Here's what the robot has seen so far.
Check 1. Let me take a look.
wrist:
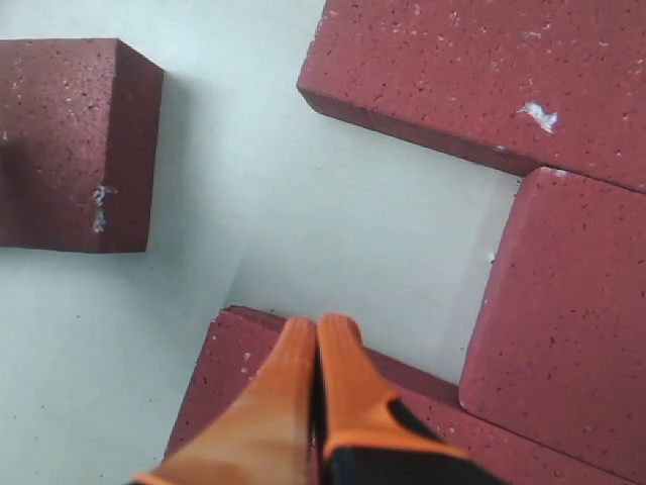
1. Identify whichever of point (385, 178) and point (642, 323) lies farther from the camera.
Point (385, 178).
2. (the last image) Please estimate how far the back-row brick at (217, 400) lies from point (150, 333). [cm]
8cm.
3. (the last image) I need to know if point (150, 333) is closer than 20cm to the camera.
No.
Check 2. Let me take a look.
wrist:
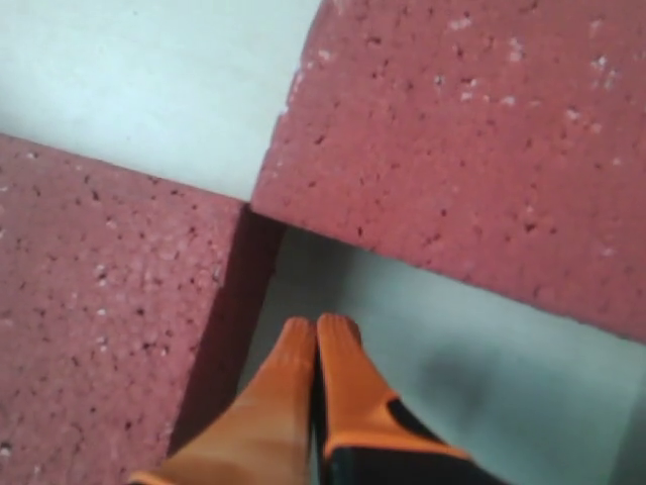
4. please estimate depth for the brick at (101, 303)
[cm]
12cm.
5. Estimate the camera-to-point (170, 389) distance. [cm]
12cm.
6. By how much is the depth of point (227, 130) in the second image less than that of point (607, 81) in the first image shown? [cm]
6cm.
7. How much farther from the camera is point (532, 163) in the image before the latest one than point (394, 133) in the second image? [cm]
13cm.
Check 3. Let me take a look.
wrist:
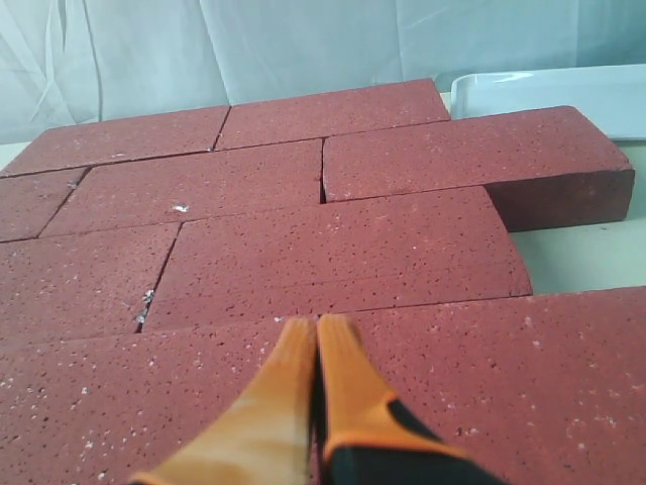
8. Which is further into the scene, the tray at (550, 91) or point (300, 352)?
The tray at (550, 91).
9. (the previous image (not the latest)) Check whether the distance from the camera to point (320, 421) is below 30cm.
Yes.
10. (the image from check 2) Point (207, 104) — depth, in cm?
17cm.
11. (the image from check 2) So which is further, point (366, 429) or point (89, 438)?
Point (89, 438).
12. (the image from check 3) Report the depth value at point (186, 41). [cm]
67cm.
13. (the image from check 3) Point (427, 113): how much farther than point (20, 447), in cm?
25cm.
